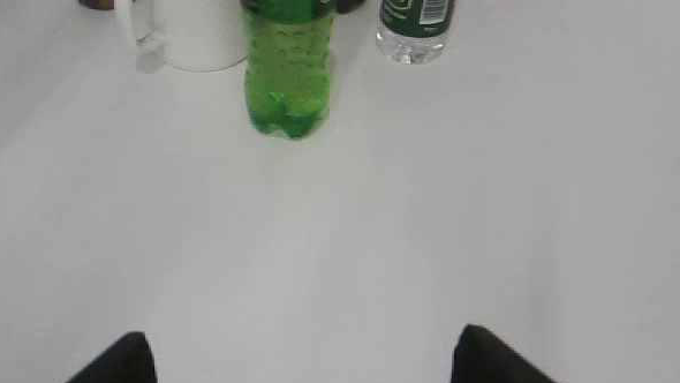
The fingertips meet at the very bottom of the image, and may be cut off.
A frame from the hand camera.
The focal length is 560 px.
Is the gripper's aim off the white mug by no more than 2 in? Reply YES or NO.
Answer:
NO
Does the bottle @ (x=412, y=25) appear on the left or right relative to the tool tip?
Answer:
right
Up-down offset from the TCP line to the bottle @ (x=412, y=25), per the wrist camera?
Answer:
up: 2.1 in
